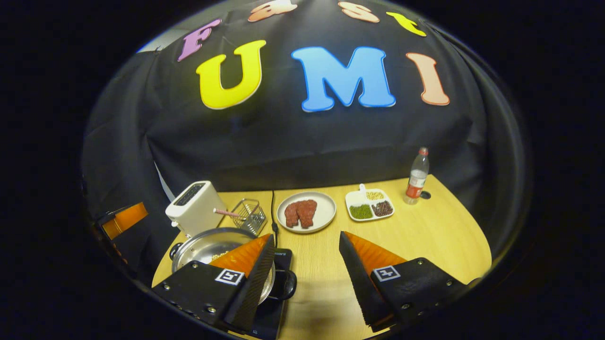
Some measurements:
Depth check: which is nearer the camera, point 358,107 or point 343,139? Answer: point 358,107
Which has the larger depth value, point 263,250 or point 337,208? Answer: point 337,208
which one is more distant point 223,144 or point 414,263 Answer: point 223,144
distance from camera to point 360,243? Report lengths in m. Just the number. Answer: 0.111
Based on this photo, what's the distance between point 337,208 and point 263,250? Report lengths in m. Just the number. Answer: 0.452
In the actual world, point 343,139 is how far from point 223,144? Report lengths in m. Just the number. Answer: 0.473
